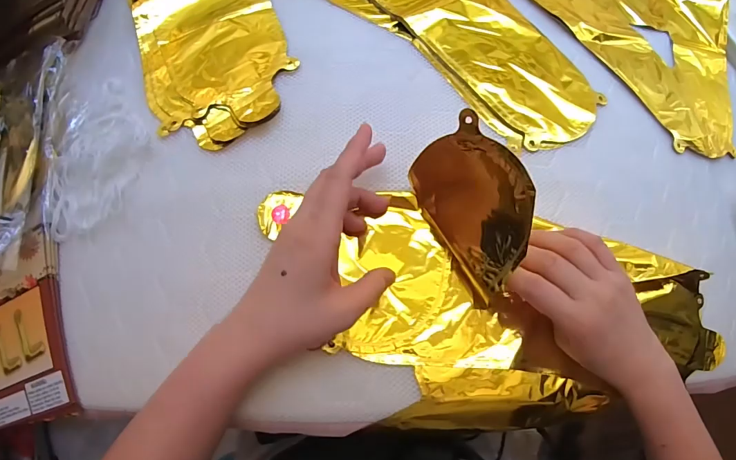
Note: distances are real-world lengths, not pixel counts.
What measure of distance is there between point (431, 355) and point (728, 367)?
13.00 inches

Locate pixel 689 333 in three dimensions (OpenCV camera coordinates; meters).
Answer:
(0.309, 0.089, 0.317)

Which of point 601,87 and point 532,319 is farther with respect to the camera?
point 601,87

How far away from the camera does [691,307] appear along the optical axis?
322 mm

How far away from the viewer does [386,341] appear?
0.307 m

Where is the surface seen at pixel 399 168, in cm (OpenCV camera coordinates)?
(2.5, -5.0, 34.8)

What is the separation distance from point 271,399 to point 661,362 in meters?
0.309

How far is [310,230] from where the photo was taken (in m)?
0.268

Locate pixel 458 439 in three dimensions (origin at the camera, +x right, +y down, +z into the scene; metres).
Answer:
(0.096, 0.232, 0.424)

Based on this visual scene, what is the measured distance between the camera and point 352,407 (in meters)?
0.301

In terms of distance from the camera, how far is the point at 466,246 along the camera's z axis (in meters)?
0.308

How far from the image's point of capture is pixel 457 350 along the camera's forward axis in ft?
1.007

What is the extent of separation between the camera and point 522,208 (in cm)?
26.7

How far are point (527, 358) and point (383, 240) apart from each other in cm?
14.9

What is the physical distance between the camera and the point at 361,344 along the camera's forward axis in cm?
30.6

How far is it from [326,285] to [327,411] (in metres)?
0.105

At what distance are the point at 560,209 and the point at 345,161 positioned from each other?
0.199 m

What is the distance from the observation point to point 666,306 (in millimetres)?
326

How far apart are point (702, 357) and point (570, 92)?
300 millimetres
